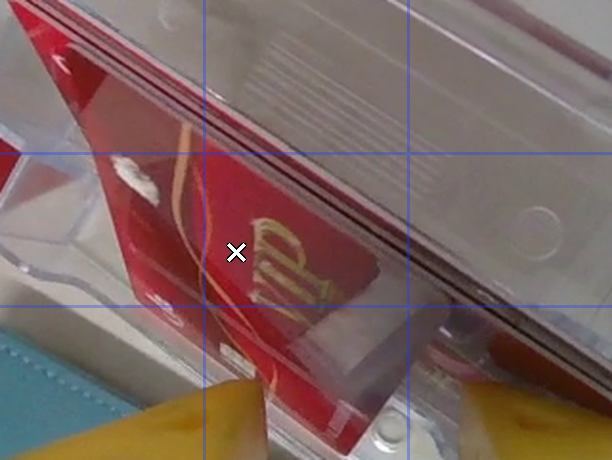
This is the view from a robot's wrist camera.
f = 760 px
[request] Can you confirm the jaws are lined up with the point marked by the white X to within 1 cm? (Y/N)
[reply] N
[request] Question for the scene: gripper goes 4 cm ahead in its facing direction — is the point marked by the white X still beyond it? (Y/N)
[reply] N
